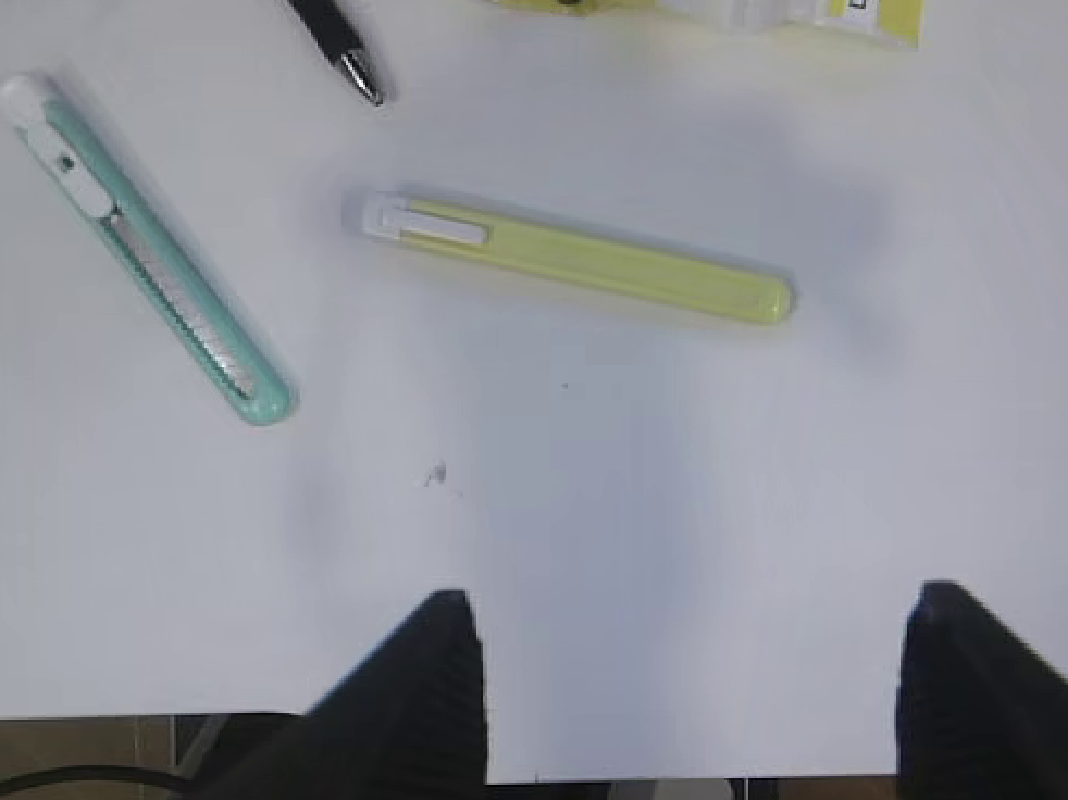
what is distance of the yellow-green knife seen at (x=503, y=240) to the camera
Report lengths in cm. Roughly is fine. 31 centimetres
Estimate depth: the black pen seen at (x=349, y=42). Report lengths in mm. 317 millimetres
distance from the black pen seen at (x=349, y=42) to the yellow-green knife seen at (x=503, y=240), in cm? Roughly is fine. 7 centimetres
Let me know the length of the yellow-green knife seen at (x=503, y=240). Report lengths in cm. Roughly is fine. 13 centimetres
